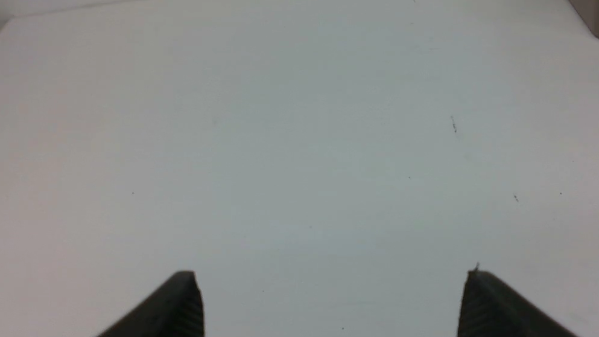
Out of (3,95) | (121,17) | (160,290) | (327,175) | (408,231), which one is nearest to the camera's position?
(160,290)

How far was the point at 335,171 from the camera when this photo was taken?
332 mm

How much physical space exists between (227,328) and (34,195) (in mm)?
169

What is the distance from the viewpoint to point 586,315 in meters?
0.242

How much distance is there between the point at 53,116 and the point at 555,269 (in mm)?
351

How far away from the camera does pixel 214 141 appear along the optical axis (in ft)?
1.206

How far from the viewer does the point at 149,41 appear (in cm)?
48.0

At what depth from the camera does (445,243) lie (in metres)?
0.281

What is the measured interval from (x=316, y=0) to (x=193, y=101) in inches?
6.65

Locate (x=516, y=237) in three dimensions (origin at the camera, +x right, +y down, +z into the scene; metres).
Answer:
(0.112, 0.036, 0.278)

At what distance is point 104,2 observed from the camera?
0.546m

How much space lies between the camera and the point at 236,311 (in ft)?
0.877

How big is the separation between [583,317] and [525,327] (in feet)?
0.599

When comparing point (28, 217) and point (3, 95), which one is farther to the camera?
point (3, 95)

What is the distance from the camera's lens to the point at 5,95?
0.440 metres

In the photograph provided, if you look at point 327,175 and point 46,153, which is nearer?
point 327,175

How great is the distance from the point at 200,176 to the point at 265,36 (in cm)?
17.1

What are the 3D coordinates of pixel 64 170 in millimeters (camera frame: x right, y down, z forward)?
(-153, 1, 364)

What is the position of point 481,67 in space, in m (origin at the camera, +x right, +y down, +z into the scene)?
(0.132, -0.073, 0.393)

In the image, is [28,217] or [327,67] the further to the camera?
[327,67]

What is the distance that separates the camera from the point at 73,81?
44.5 centimetres

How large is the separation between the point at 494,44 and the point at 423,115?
103 mm

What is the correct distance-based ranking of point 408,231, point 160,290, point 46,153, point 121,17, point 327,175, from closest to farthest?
point 160,290
point 408,231
point 327,175
point 46,153
point 121,17
